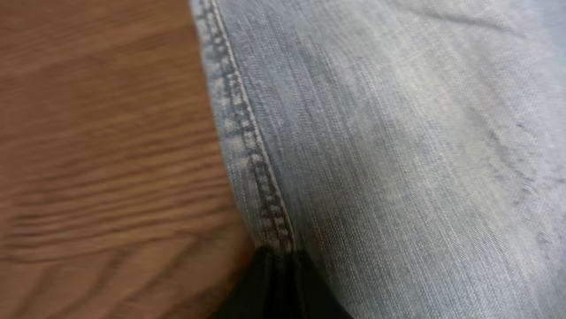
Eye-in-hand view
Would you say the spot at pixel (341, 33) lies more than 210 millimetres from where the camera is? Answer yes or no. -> No.
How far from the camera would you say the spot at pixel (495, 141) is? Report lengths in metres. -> About 0.099 metres.
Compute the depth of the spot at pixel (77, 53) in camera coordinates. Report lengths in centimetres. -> Maybe 13.5 centimetres.
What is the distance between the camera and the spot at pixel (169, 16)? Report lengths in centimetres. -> Depth: 13.1 centimetres.
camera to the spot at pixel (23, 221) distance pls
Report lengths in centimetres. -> The spot at pixel (23, 221) sits about 12.2 centimetres away.
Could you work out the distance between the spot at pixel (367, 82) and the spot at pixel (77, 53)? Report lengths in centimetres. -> About 13.4 centimetres.
